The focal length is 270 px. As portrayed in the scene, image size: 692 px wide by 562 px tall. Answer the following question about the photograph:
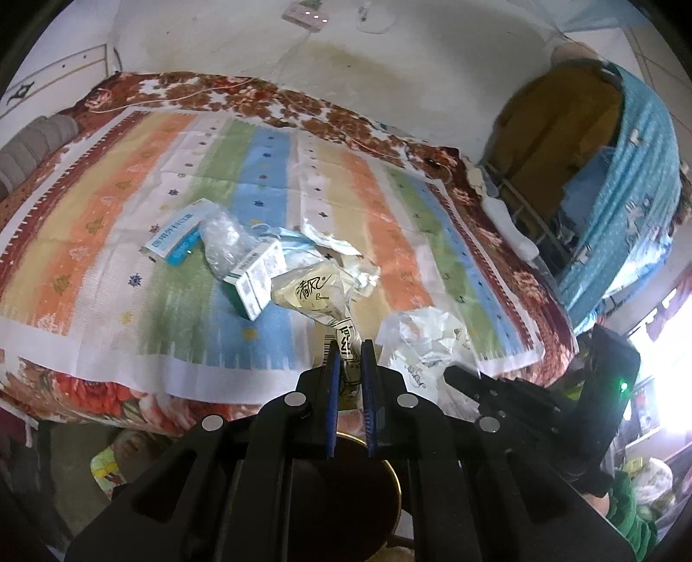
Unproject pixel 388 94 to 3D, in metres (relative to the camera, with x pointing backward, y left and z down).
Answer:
(-1.027, -0.181, -0.915)

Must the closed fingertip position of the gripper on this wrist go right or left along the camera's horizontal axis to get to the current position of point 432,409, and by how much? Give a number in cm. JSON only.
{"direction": "right", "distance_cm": 2.5}

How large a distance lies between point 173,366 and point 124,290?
0.471ft

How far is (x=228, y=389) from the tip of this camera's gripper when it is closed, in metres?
0.231

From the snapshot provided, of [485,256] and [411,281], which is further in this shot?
[485,256]

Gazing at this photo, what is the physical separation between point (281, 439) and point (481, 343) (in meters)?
0.590

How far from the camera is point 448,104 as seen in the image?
1.074 metres

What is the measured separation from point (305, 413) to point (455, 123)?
5.054ft

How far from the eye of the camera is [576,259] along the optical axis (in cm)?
77.9

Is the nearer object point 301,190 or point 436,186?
point 301,190

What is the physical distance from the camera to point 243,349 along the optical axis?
1.063 ft

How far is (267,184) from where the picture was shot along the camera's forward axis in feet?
1.862

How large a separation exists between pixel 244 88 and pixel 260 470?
50.18 inches

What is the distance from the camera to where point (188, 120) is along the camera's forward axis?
2.007 ft

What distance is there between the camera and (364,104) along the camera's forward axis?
3.479 ft

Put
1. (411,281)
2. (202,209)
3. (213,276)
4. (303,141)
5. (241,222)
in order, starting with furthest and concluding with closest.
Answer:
(303,141), (411,281), (241,222), (202,209), (213,276)

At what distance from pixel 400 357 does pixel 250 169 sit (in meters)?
0.589

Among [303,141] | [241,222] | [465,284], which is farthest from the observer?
[303,141]

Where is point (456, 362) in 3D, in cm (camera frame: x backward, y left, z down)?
(-21.2, -9.3, 6.7)

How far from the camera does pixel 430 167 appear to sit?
1.146 metres

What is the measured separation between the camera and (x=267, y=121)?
79.7 cm

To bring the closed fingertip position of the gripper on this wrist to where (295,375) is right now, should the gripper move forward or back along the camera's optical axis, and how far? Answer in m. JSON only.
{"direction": "forward", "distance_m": 0.200}

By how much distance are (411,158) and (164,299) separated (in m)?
1.149

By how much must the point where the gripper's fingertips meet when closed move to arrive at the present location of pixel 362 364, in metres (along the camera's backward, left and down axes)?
(0.025, -0.005, -0.003)

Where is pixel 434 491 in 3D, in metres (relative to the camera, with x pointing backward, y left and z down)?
(-0.042, -0.018, 0.044)

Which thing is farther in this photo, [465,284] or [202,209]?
[465,284]

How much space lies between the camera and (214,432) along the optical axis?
0.058 meters
